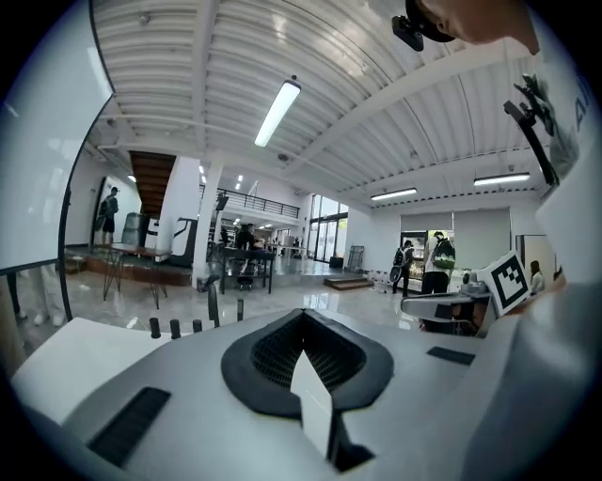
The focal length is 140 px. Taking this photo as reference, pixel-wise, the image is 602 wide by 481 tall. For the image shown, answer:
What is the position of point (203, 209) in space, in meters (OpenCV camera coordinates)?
(-1.992, -0.595, 2.503)

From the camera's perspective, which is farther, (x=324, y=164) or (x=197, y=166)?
(x=197, y=166)

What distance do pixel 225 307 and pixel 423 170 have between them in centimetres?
447.5

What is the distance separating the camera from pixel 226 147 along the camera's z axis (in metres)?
2.50

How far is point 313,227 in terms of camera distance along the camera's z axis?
579.2cm

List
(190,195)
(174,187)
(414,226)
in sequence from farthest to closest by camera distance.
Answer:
(414,226), (190,195), (174,187)

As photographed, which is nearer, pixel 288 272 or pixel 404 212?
pixel 288 272

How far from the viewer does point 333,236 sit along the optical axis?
5495mm

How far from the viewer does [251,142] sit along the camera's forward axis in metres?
2.38

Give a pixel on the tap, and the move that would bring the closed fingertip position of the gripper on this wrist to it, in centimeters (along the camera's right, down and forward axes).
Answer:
(213,303), offset (-32.0, 17.5, 32.0)

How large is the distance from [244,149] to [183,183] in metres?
1.84

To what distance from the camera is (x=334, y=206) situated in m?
5.55

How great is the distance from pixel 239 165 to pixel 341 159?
7.351 ft

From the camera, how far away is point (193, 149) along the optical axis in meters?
2.22

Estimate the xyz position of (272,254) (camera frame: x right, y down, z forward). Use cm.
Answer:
(-62.7, 30.7, 290.0)

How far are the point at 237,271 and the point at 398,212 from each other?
5414 millimetres

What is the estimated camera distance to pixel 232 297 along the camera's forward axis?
2.35 metres

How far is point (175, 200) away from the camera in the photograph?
254.6cm
